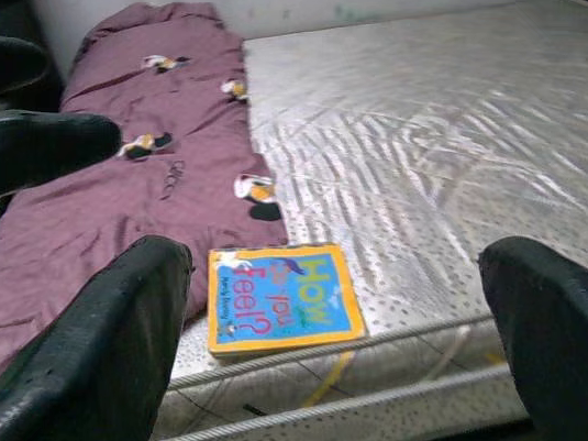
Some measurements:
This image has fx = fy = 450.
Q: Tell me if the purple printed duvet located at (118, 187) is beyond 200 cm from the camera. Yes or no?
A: no
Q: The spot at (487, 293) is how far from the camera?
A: 10.4 cm
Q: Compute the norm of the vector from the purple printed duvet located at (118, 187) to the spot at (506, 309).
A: 80.1 cm
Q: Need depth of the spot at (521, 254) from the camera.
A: 9.0 cm
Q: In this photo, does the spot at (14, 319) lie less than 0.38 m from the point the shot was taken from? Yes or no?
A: no
